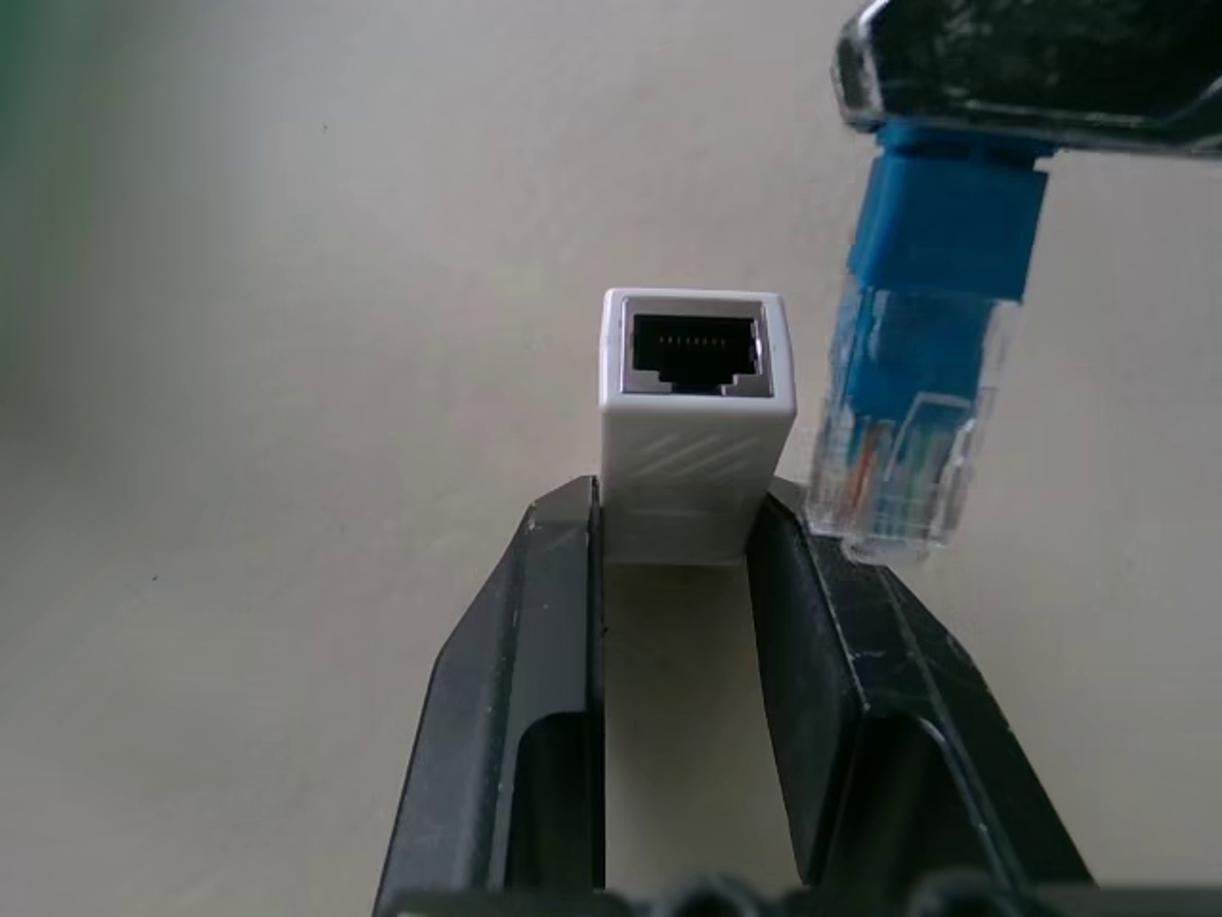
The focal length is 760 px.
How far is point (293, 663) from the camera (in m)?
0.100
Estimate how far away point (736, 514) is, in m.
0.089
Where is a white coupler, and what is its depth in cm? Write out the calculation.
Pixel: (692, 423)
Endpoints: (602, 426), (791, 426)
Size in the image = 791 - 602 = 189 px
Actual size ≈ 1.9 cm
Distance = focal length * actual size / size in the image = 760 * 1.9 / 189 = 7.6 cm
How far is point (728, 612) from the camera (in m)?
0.100
